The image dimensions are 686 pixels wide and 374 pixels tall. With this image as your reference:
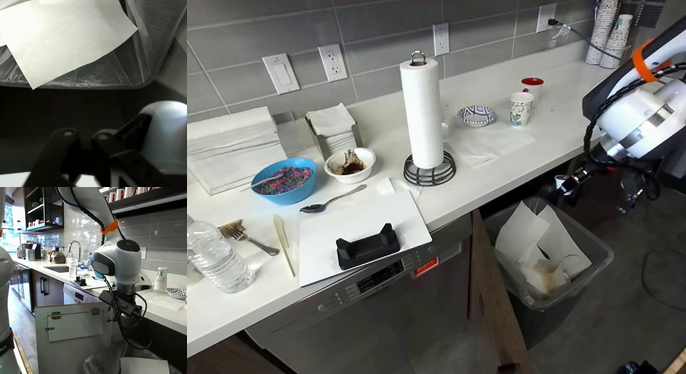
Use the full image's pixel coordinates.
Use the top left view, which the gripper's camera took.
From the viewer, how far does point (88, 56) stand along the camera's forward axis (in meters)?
0.533

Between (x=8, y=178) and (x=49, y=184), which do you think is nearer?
(x=49, y=184)

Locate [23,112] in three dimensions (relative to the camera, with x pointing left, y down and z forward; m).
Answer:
(0.278, 0.080, 0.974)

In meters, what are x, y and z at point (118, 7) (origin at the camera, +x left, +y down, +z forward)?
(-0.061, -0.205, 0.552)

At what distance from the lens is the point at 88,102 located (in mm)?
1101

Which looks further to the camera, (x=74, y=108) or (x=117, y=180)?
(x=74, y=108)

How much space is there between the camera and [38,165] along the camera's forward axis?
0.332 ft

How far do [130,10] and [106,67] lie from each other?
14.0cm

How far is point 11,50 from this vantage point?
50.8 centimetres

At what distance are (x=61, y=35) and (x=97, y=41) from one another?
82 mm

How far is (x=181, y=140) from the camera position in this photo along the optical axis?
0.126m

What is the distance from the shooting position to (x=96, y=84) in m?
0.534

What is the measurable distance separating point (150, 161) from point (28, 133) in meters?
0.856

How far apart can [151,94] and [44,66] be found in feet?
1.162

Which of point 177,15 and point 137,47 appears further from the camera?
point 137,47

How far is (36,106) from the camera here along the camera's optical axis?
1.009 m

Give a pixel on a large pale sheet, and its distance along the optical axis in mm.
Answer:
(60, 42), 527 mm

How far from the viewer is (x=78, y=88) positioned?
0.533 metres
